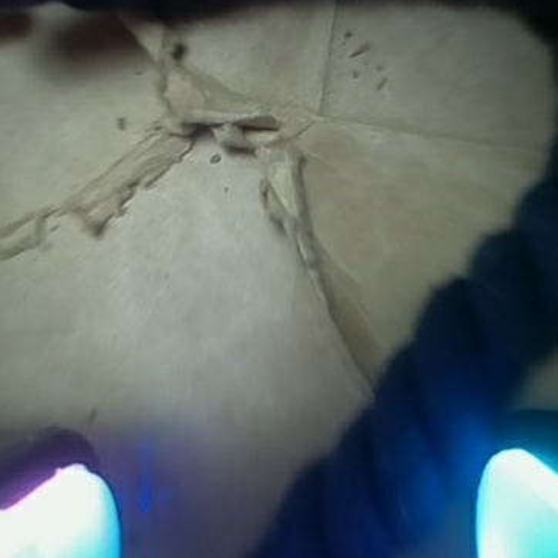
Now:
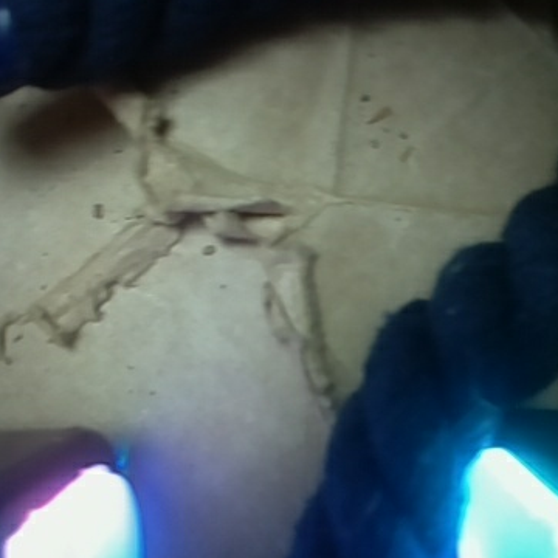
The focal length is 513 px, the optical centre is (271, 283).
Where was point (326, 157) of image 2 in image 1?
[314, 83]
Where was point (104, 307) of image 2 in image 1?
[127, 204]
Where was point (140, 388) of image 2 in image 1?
[156, 270]
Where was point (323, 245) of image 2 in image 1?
[310, 154]
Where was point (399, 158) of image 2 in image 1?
[375, 87]
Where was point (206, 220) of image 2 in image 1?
[214, 131]
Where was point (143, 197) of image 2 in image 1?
[161, 111]
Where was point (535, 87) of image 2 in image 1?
[493, 31]
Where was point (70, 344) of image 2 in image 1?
[98, 234]
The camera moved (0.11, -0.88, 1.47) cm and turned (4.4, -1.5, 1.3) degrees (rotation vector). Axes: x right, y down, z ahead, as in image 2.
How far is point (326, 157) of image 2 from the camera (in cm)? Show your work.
Same point in image 1: (314, 83)
Lens distortion: small
With the camera's turn undone = (314, 83) rotated by (-4.4, 1.5, -1.3) degrees = (322, 126)
Shift in y = 126 - 157 = -31 px
Pixels from centre = 126 - 283 = -157 px
Depth = (focal length · move down - pixels from centre · move ahead) / shift = (513 · (-0.88) - (-157) · 1.47) / (-31) = (-451.44 - (-230.79)) / (-31) = -220.65 / (-31) = 7.1 cm
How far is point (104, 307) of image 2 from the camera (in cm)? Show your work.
Same point in image 1: (127, 204)
Lens distortion: small
With the camera's turn undone = (127, 204) rotated by (-4.4, 1.5, -1.3) degrees = (141, 247)
Shift in y = 247 - 307 = -60 px
Pixels from centre = 247 - 283 = -36 px
Depth = (focal length · move down - pixels from centre · move ahead) / shift = (513 · (-0.88) - (-36) · 1.47) / (-60) = (-451.44 - (-52.92)) / (-60) = -398.52 / (-60) = 6.6 cm
